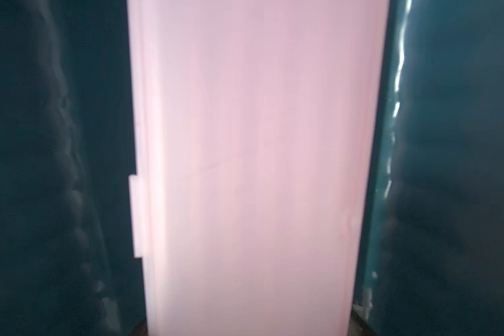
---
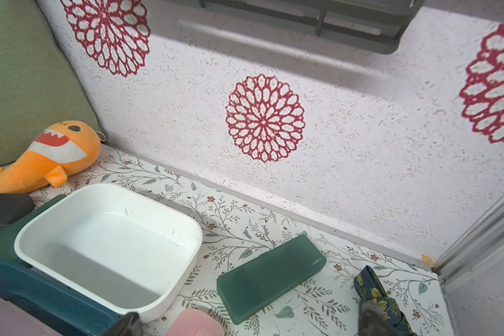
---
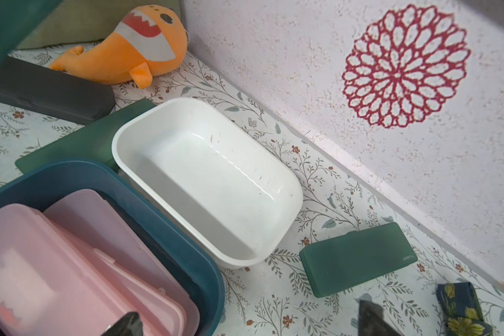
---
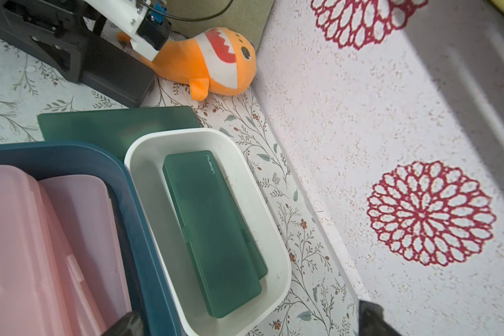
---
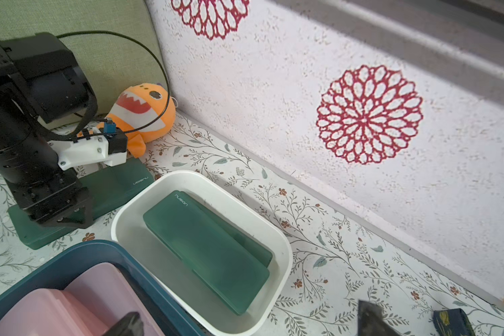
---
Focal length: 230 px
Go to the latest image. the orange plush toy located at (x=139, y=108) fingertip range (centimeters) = 45
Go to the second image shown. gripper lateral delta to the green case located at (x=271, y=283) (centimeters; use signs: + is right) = 3
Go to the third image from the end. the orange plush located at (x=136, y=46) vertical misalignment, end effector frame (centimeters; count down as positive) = -13
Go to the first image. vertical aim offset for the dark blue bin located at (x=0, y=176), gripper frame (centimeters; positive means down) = -6
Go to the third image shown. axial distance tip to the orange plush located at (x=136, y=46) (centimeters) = 38
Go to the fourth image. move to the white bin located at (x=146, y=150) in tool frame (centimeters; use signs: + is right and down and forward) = (-13, -1, 21)
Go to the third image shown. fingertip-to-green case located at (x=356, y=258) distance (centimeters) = 30
